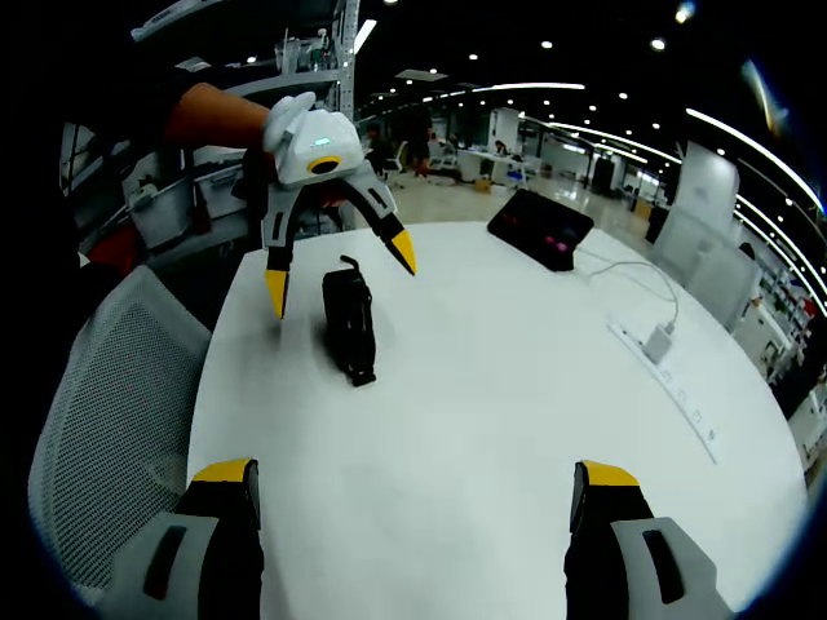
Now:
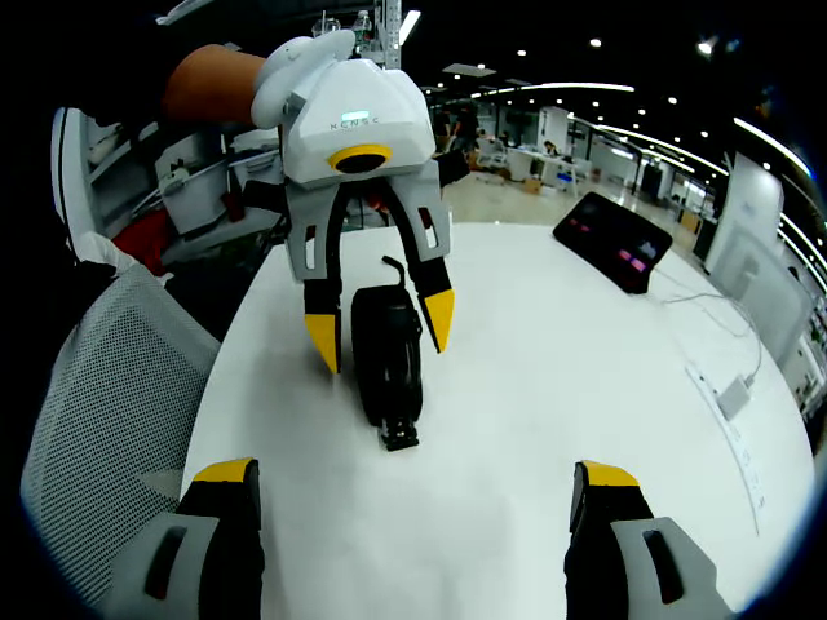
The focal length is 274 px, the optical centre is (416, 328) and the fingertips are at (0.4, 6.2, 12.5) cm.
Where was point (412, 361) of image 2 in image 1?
[366, 318]
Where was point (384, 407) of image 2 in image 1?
[348, 352]
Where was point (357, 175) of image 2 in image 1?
[321, 175]
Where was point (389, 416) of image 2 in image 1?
[353, 358]
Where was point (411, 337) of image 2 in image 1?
[364, 301]
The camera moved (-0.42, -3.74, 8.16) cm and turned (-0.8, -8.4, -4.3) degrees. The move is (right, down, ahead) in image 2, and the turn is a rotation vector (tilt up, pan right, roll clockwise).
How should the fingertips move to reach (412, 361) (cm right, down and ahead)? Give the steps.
In image 1: (366, 318)
Lens distortion: small
Corrected for the turn = (366, 318) rotated by (0.8, 8.4, 4.3) degrees = (408, 312)
Parallax in y = 312 - 361 = -49 px
Pixels from centre = 312 - 328 = -16 px
Depth = (focal length * move down - pixels from centre * move ahead) / parallax = (274 * (-3.74) - (-16) * 8.16) / (-49) = (-1024.76 - (-130.56)) / (-49) = -894.2 / (-49) = 18.2 cm
Right of the camera = (x - centre x) * depth / focal length = (412 - 416) * 18.2 / 274 = -0.3 cm
Down from the camera = (y - centre y) * depth / focal length = (361 - 328) * 18.2 / 274 = 2.2 cm
From the fingertips = (right, down, depth) - fingertips = (-0.3, 2.2, 18.2) - (0.4, 6.2, 12.5) = (-0.7, -4.0, 5.7) cm
Between the fingers? no
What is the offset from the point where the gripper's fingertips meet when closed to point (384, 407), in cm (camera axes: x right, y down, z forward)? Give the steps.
In image 1: (348, 352)
Lens distortion: small
Corrected for the turn = (348, 352) rotated by (0.8, 8.4, 4.3) degrees = (388, 344)
Parallax in y = 344 - 407 = -63 px
Pixels from centre = 344 - 328 = 16 px
Depth = (focal length * move down - pixels from centre * move ahead) / parallax = (274 * (-3.74) - 16 * 8.16) / (-63) = (-1024.76 - 130.56) / (-63) = -1155.32 / (-63) = 18.3 cm
Right of the camera: about -2.2 cm
Down from the camera: about 5.5 cm
From the fingertips = (right, down, depth) - fingertips = (-2.2, 5.5, 18.3) - (0.4, 6.2, 12.5) = (-2.6, -0.7, 5.8) cm
Between the fingers? no
